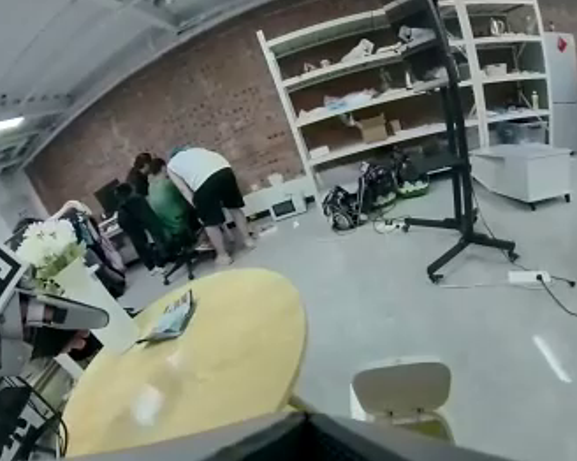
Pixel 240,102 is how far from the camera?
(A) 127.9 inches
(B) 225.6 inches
A
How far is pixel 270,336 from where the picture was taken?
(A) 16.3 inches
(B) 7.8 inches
A
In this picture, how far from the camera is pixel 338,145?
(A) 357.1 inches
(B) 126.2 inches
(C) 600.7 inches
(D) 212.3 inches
B
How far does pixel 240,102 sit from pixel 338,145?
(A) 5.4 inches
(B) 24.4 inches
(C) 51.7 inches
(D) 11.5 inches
C
